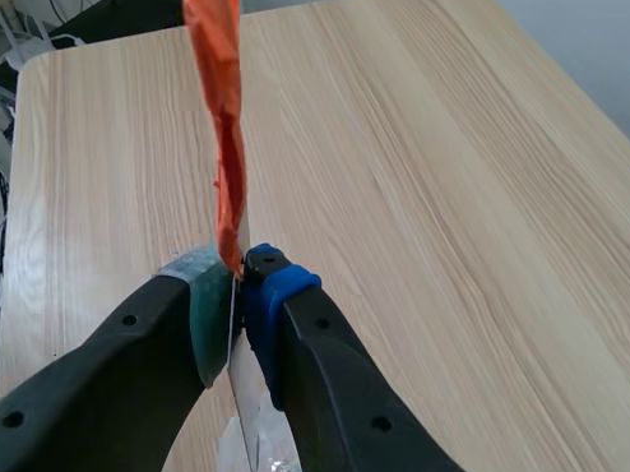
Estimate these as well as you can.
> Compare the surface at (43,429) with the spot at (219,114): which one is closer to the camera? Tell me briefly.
Going with the surface at (43,429).
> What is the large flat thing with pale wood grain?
Table
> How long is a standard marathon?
About 42.2 kilometres
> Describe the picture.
A black gripper with coloured fingertips holds a thin item with an orange part above a pale wooden surface.
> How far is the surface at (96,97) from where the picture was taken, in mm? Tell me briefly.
Depth: 559 millimeters.
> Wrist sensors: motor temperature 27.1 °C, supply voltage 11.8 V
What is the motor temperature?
27.1 °C
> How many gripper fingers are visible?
There are two gripper fingers.
